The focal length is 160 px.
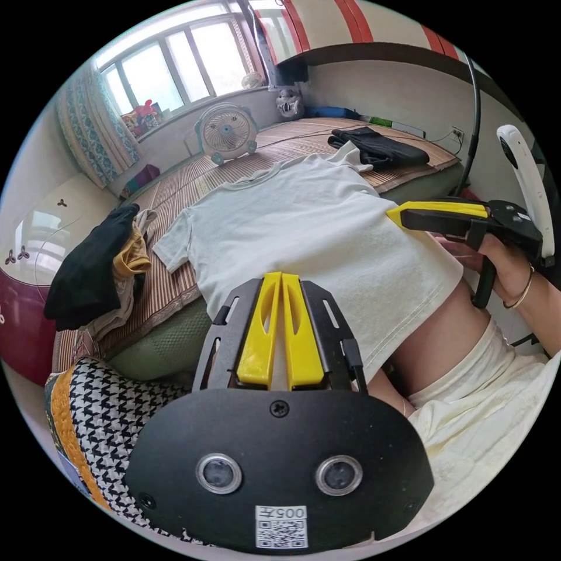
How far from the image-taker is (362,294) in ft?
0.58

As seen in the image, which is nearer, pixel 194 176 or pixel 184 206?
pixel 184 206

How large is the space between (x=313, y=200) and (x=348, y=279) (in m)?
0.28

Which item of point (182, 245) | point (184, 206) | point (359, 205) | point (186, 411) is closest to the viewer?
point (186, 411)

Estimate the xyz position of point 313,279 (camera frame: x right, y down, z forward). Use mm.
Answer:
(36, -7, 190)

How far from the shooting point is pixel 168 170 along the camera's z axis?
1141 millimetres

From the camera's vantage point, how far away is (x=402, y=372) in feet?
0.61

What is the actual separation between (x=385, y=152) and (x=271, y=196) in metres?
0.41

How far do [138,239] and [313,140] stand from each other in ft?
2.83

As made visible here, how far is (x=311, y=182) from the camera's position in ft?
1.36

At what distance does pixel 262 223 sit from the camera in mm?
363

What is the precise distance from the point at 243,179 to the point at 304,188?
0.22m

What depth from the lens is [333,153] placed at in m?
0.50

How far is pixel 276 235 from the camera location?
1.080 ft

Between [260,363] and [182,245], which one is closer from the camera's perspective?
[260,363]

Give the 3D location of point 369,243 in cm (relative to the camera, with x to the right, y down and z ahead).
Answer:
(11.0, -5.3, 19.0)

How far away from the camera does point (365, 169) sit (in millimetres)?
395

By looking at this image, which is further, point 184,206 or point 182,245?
point 184,206

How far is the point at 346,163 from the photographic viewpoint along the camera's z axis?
40.9 cm

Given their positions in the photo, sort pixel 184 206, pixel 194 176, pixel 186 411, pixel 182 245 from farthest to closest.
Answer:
1. pixel 194 176
2. pixel 184 206
3. pixel 182 245
4. pixel 186 411

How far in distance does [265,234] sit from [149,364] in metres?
0.40

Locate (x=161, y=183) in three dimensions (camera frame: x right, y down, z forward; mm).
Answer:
(-946, -791, 931)

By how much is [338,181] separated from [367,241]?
12.28 inches
